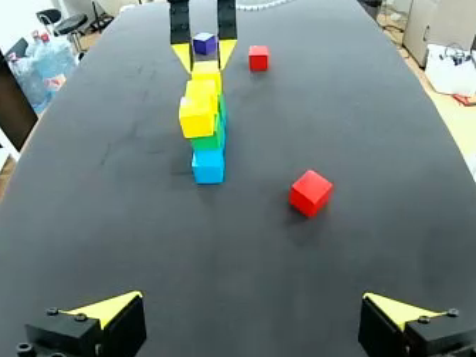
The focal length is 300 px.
[request] How wide do my fingers need to spread to hold the red cube located at (x=311, y=189)?
[reply] 1.7 inches
[request] How far into the scene is the red cube located at (x=311, y=189), counting from the camera?
[reply] 11.5 inches
